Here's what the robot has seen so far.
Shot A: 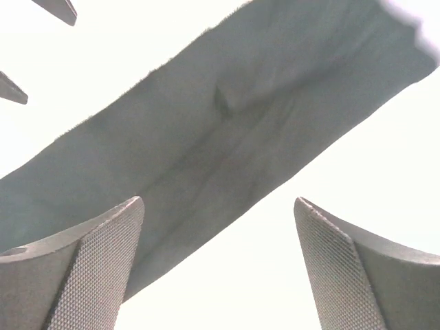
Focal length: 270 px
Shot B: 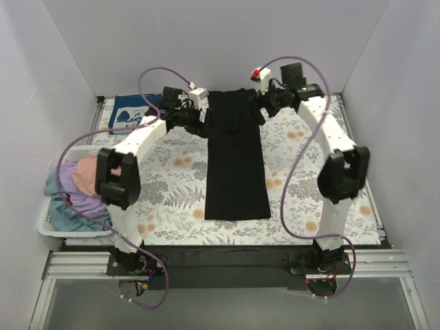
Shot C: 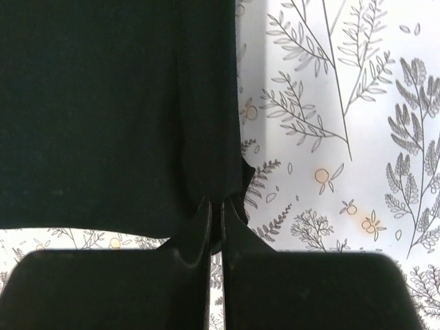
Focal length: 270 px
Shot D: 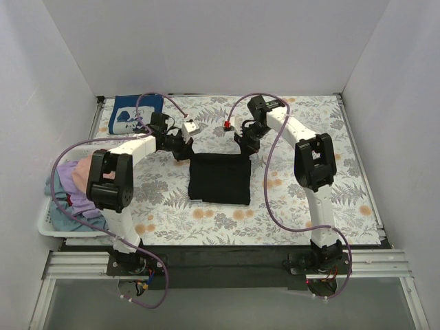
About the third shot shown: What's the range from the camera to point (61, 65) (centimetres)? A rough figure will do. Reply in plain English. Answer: Looking through the camera, point (61, 65) is about 16 cm away.
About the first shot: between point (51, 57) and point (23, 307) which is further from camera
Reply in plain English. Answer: Between point (23, 307) and point (51, 57), the one that lies farther from the camera is point (51, 57).
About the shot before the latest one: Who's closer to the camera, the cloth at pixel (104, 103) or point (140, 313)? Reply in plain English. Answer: Comparing how far the cloth at pixel (104, 103) and point (140, 313) are from the camera, the nearer is point (140, 313).
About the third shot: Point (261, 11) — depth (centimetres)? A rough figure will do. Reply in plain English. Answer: Point (261, 11) appears at a camera distance of 14 cm.
